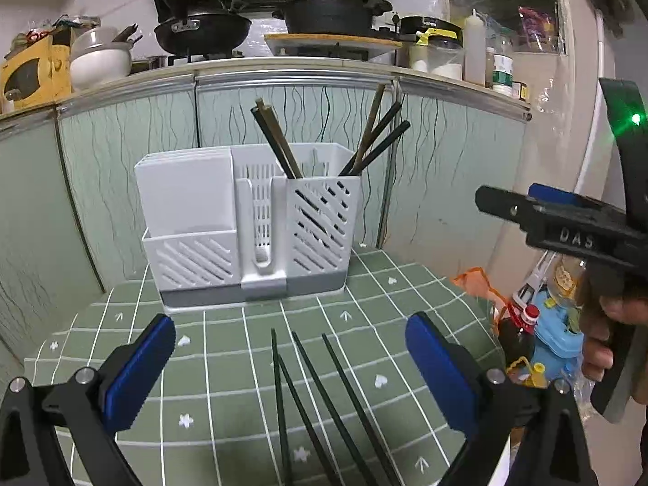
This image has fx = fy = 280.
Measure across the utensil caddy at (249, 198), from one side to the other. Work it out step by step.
Physical size ≈ 18.7 cm
Edges: (244, 145), (260, 298)
Size in the image = sqrt((260 - 244)^2 + (298 - 145)^2) = 154 px
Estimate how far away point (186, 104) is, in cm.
55.3
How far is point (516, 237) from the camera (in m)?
0.643
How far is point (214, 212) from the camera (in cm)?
28.5
